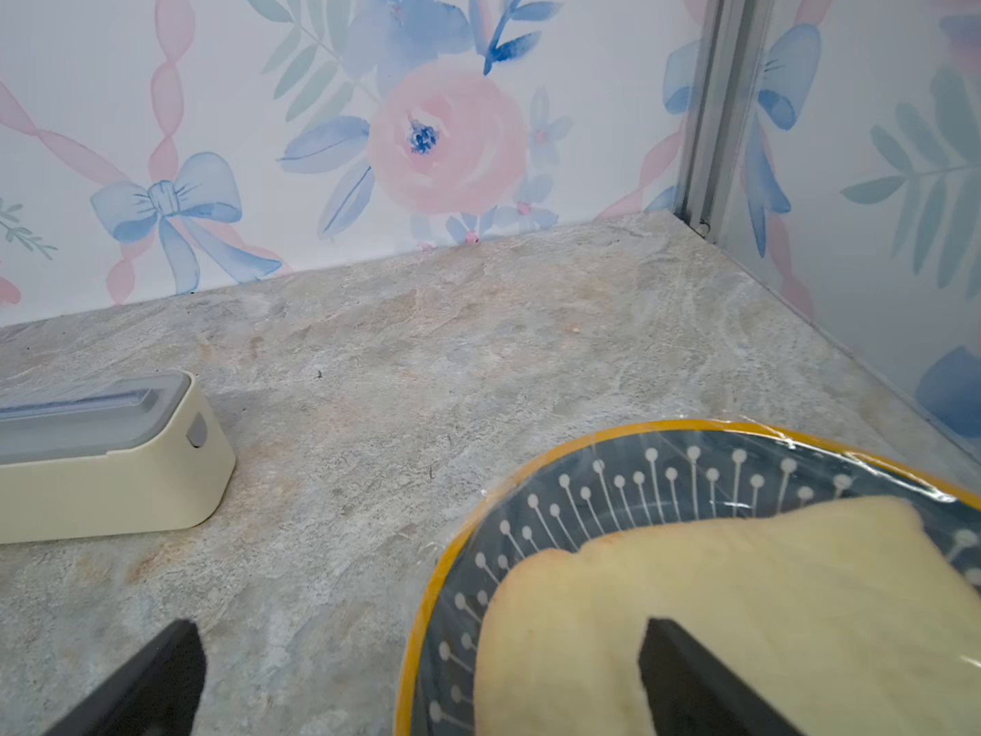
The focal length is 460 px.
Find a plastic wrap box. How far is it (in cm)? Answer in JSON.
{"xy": [0, 468], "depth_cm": 21.7}
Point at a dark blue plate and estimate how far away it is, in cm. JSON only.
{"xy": [620, 468], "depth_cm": 18.9}
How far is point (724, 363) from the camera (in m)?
0.275
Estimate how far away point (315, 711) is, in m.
0.172
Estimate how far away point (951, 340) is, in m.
0.259
